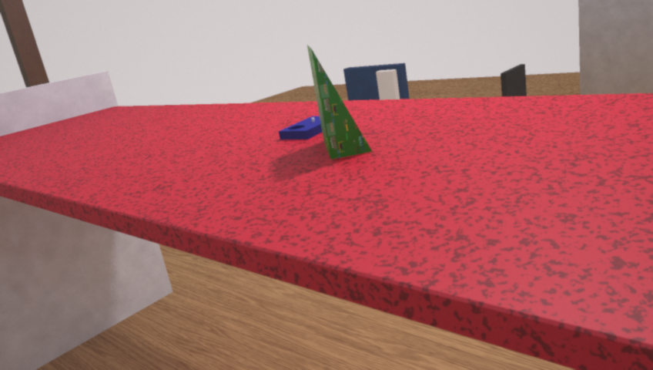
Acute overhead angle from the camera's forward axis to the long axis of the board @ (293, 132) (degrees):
36°
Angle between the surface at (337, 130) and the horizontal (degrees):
90°
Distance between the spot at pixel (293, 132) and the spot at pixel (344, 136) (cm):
17.3cm
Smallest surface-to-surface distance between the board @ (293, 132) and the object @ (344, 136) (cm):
4.0cm
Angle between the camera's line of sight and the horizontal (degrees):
18°
